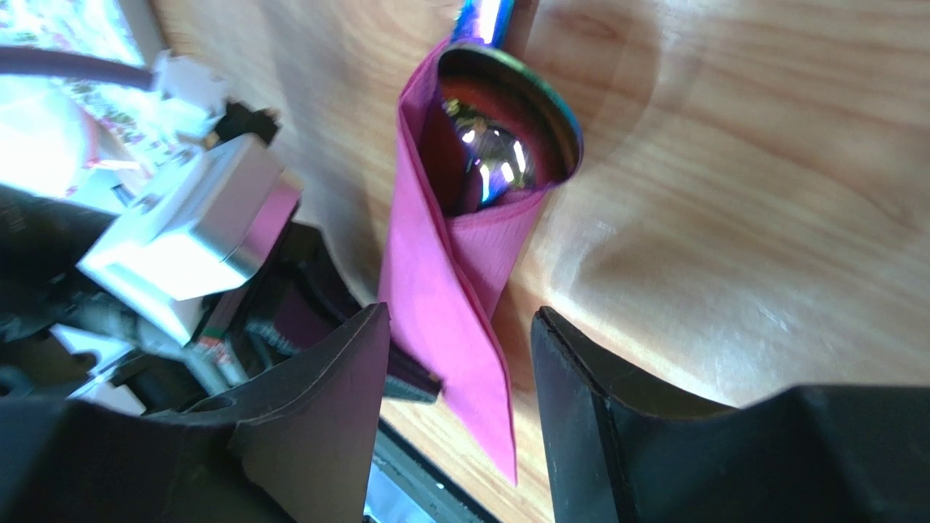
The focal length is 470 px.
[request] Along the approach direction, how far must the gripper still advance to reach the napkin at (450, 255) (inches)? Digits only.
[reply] 0.9
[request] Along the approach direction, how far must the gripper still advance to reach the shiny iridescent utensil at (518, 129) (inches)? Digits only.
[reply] 0.6
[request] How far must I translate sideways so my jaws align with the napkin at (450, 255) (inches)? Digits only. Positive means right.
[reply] -0.1
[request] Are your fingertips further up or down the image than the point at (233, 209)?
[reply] down
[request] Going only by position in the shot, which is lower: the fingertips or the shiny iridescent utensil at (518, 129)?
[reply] the fingertips
